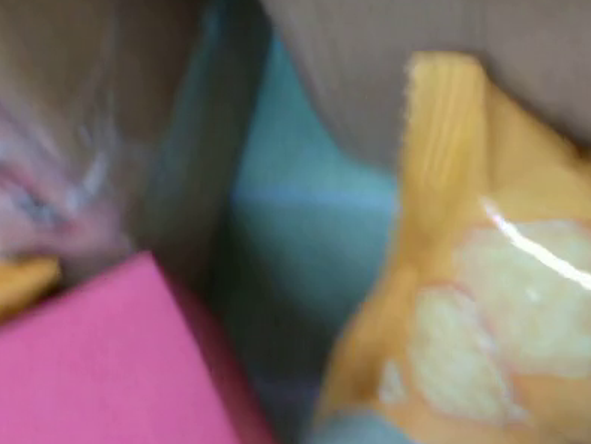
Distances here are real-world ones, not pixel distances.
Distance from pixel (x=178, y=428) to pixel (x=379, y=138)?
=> 6.0 centimeters.
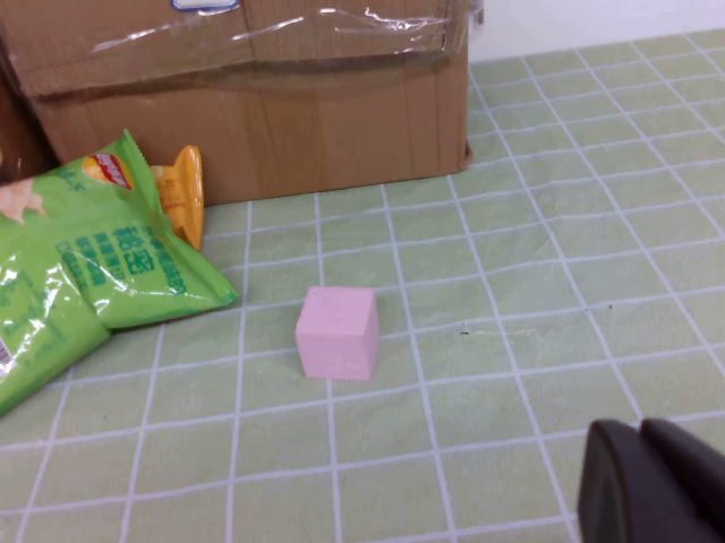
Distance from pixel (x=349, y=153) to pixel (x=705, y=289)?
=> 23.8 centimeters.
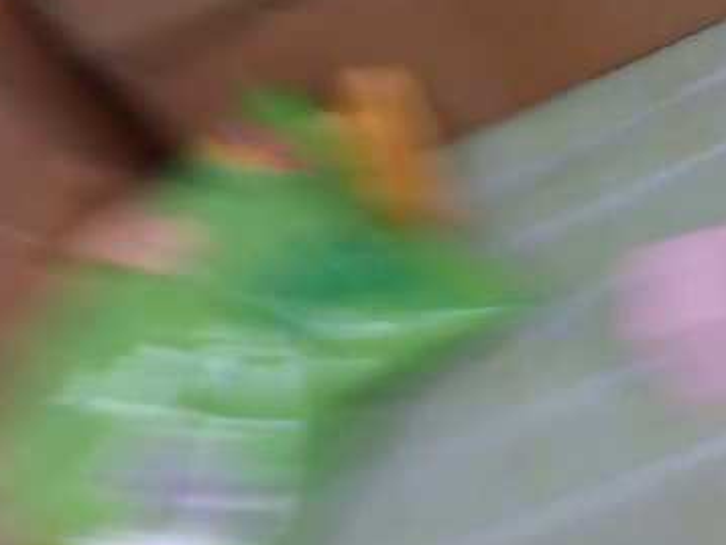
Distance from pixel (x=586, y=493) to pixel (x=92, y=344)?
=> 20.3 centimeters.
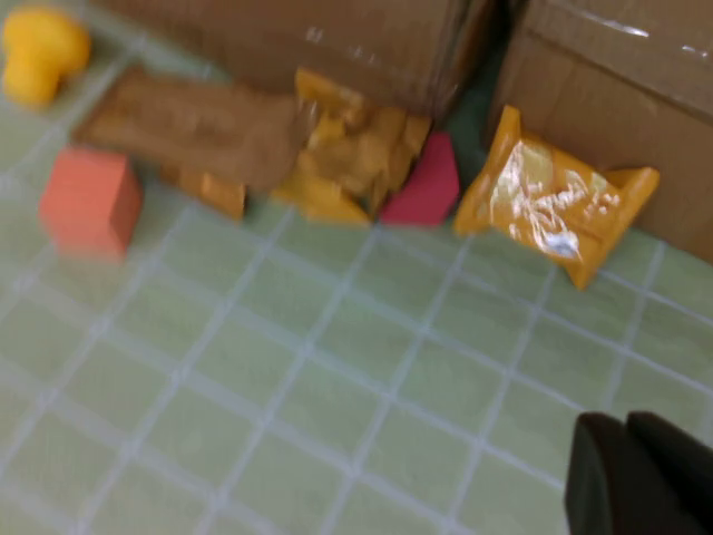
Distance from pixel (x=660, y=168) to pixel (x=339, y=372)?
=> 18.9 centimeters.
